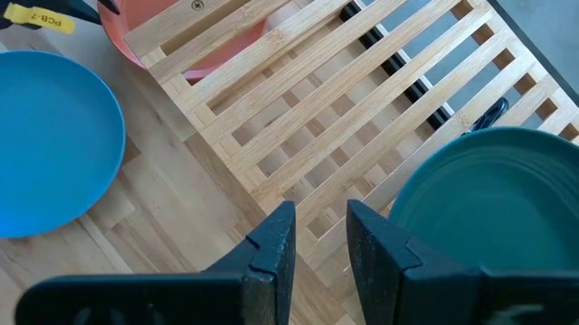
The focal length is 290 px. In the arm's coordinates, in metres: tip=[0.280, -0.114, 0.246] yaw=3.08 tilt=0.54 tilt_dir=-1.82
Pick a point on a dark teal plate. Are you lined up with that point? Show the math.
Dark teal plate: at (487, 203)
Where the gripper would land: (280, 214)
Offset right in the picture ≈ 0.127 m
Offset up in the picture ≈ 0.007 m
Picture right, in the arm's axes = (cos(yaw), sin(yaw)) = (cos(3.08), sin(3.08)) = (-0.998, 0.062)
Picture up, in the arm's axes = (-sin(yaw), cos(yaw)) = (-0.062, -0.998)
Move = offset right × picture right + offset up × picture up = 0.127 × (-0.998, 0.062) + 0.007 × (-0.062, -0.998) = (-0.127, 0.001) m
Goal = tip + move = (0.280, -0.114) + (-0.127, 0.001) = (0.153, -0.113) m
Length of the move = √((-0.127)² + 0.001²) = 0.127 m
Lined up (within 0.02 m)? 0.127 ≥ 0.02, so no
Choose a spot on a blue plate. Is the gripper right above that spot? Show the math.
Blue plate: at (61, 116)
Where the gripper would land: (280, 214)
Offset right in the picture ≈ -0.256 m
Offset up in the picture ≈ 0.110 m
Picture right, in the arm's axes = (cos(yaw), sin(yaw)) = (cos(3.08), sin(3.08)) = (-0.998, 0.062)
Picture up, in the arm's axes = (-sin(yaw), cos(yaw)) = (-0.062, -0.998)
Move = offset right × picture right + offset up × picture up = -0.256 × (-0.998, 0.062) + 0.110 × (-0.062, -0.998) = (0.249, -0.126) m
Goal = tip + move = (0.280, -0.114) + (0.249, -0.126) = (0.529, -0.240) m
Length of the move = √(0.249² + (-0.126)²) = 0.279 m
Lined up (within 0.02 m)? 0.279 ≥ 0.02, so no
